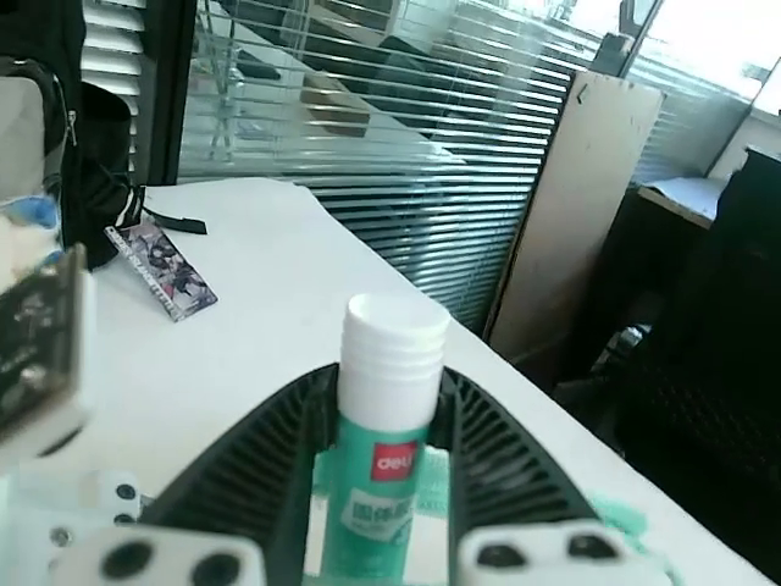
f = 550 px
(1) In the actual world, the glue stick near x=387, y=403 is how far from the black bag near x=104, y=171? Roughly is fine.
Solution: 41 cm.
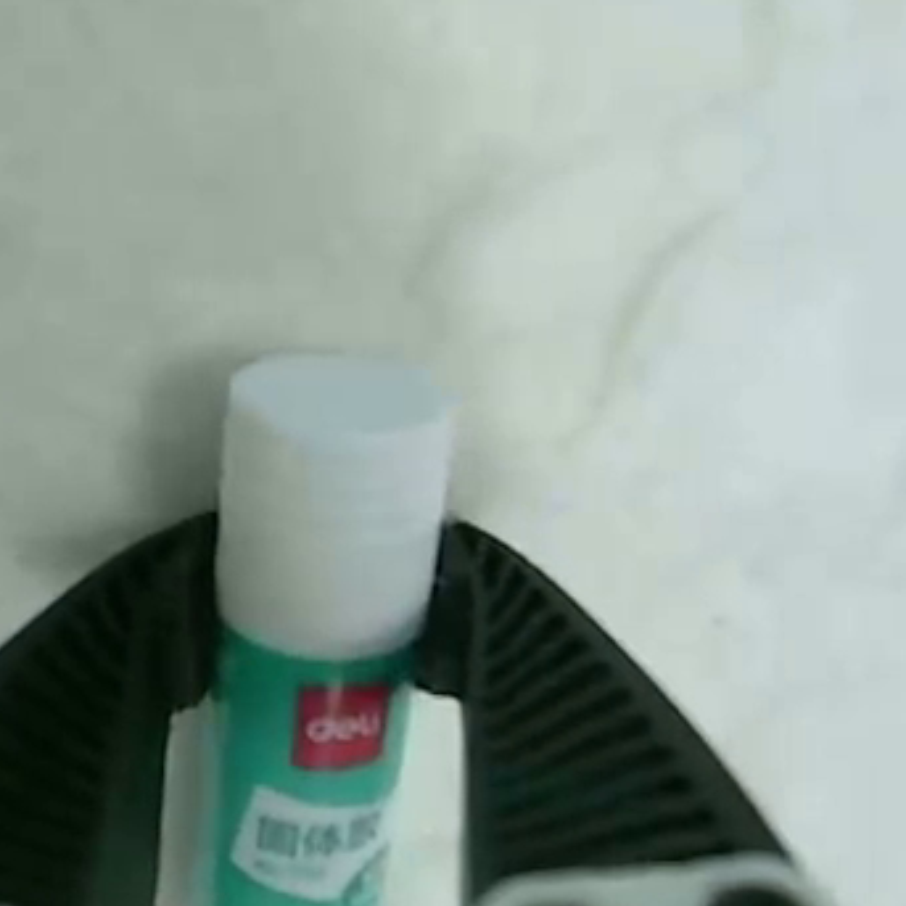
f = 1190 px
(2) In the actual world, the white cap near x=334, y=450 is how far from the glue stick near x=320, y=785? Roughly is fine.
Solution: 4 cm.
